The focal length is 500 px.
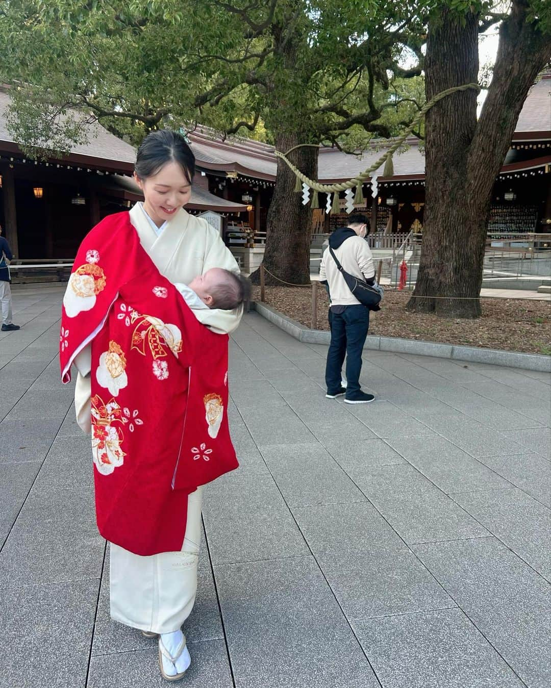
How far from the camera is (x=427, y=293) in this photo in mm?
8312

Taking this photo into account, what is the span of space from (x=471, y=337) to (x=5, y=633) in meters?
6.46

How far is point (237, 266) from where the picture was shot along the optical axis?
5.82 ft

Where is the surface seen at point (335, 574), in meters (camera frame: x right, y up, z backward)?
(0.27, -1.02, -2.20)

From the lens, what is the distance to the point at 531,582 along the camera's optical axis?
2160mm

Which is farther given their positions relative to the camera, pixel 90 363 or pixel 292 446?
pixel 292 446

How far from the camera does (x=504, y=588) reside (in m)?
2.12

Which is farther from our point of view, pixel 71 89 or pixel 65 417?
pixel 71 89

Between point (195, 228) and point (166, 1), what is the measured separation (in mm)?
4967

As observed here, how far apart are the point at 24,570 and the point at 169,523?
101 cm

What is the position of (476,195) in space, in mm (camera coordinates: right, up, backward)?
(3065, 2266, -7559)

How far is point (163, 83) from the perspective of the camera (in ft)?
26.2

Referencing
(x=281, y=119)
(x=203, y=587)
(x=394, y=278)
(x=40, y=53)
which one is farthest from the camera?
(x=394, y=278)

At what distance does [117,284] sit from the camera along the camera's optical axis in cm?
155

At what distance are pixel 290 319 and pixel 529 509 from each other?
226 inches

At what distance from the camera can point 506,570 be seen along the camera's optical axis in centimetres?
224

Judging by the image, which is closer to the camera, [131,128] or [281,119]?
[281,119]

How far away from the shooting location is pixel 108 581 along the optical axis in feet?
7.05

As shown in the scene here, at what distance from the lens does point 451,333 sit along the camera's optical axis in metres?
7.12

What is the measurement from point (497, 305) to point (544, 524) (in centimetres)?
797

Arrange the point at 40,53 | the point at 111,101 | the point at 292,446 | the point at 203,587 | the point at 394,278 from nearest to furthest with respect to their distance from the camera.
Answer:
1. the point at 203,587
2. the point at 292,446
3. the point at 40,53
4. the point at 111,101
5. the point at 394,278

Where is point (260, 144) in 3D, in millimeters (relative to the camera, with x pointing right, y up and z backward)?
(-818, 10840, -26906)

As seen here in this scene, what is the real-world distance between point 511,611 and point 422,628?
396 millimetres
